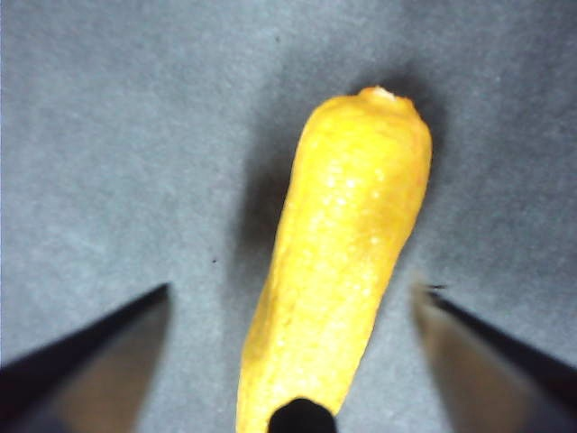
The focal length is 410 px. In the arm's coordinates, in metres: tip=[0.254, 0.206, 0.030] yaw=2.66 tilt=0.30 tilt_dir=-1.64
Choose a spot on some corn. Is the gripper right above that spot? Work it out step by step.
Corn: at (335, 262)
Spot straight below the gripper: (295, 293)
Error right in the picture: about 0.014 m
Error up in the picture: about 0.015 m
Picture right, in the arm's axes = (cos(yaw), sin(yaw)) = (cos(2.66), sin(2.66)) = (-0.886, 0.463)
Picture up, in the arm's axes = (-sin(yaw), cos(yaw)) = (-0.463, -0.886)
Move = error right * picture right + error up * picture up = 0.014 * (-0.886, 0.463) + 0.015 * (-0.463, -0.886) = (-0.019, -0.007) m
Target = tip + move = (0.254, 0.206) + (-0.019, -0.007) = (0.235, 0.199) m
Distance to move = sqrt((-0.019)^2 + (-0.007)^2) = 0.02025 m
Lined up (within 0.02 m)? 0.02025 >= 0.02, so no
